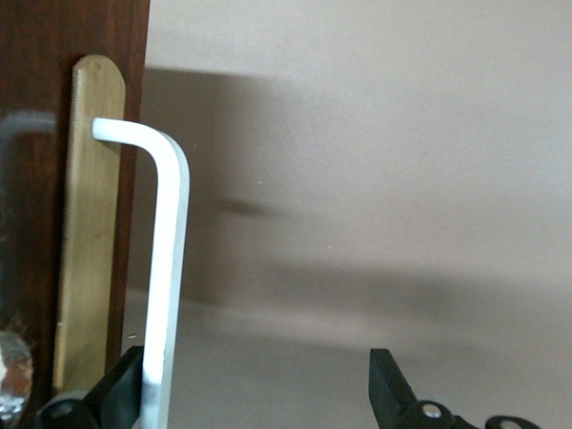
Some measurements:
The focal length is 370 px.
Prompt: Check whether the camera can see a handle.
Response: yes

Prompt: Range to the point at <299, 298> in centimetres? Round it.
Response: Looks like 27 cm.

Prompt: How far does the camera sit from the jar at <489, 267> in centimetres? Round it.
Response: I don't see the jar anywhere in the frame.

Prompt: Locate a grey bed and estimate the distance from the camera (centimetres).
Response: I don't see the grey bed anywhere in the frame.

